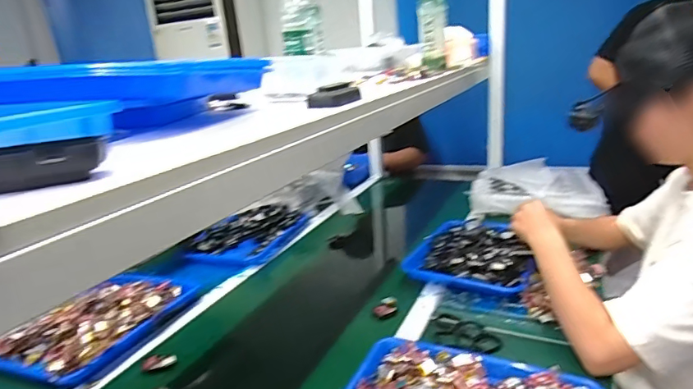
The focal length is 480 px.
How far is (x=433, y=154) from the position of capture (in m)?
2.148

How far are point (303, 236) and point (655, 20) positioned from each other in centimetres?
93.9

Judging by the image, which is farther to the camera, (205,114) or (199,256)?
(199,256)

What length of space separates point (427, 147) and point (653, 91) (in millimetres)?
1369

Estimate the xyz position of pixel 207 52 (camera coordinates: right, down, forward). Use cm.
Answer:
(-66.0, -67.6, 228.0)

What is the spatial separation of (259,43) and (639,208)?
1.850m

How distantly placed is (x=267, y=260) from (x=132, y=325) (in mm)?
354

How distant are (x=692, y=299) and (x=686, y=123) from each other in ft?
0.893

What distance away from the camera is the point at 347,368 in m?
0.780

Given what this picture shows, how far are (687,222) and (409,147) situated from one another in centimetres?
140.9

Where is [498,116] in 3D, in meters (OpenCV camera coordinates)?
(0.486, -0.247, 1.533)

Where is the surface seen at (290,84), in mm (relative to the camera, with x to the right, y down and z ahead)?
(-159, -312, 1357)

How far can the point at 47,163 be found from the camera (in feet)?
1.038

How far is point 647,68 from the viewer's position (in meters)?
0.758

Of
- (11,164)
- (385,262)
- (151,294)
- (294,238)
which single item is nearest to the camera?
(11,164)

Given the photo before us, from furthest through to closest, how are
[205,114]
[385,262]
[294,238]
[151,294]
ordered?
[385,262], [294,238], [151,294], [205,114]

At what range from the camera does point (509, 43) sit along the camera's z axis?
2664mm

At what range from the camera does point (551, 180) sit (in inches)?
51.65

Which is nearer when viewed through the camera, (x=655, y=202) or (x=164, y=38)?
(x=655, y=202)

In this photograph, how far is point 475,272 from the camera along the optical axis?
947 millimetres

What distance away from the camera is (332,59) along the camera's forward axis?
4.385 feet

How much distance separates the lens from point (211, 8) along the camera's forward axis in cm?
220.6

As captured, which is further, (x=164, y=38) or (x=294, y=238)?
(x=164, y=38)
